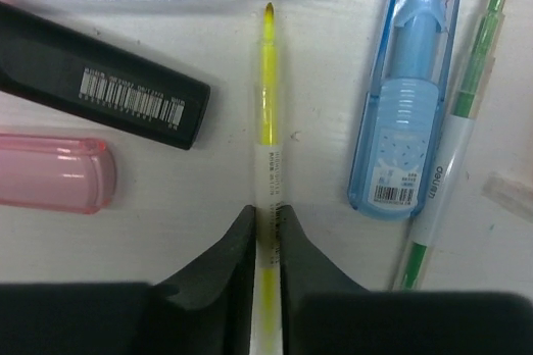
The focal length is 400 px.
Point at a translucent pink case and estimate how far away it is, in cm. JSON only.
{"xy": [30, 174], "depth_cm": 13.4}
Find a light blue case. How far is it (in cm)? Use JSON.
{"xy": [407, 85], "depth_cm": 12.5}
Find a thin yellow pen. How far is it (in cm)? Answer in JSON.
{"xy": [266, 85], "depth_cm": 13.5}
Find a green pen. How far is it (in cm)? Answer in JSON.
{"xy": [453, 142], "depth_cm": 13.5}
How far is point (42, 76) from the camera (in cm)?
12.3
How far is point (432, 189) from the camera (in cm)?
14.0
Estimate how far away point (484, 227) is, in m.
0.153
